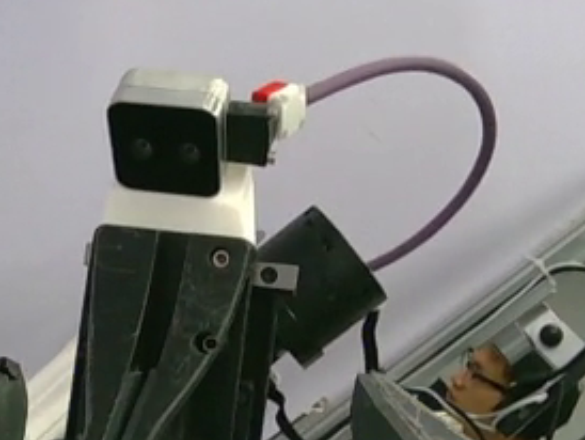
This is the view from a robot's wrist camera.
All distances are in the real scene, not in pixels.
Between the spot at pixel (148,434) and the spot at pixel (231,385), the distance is 0.05 m.
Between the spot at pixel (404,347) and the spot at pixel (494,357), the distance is 0.09 m.
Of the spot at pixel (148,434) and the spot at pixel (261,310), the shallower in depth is the spot at pixel (148,434).
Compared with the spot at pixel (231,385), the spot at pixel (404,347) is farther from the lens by 0.60 m.
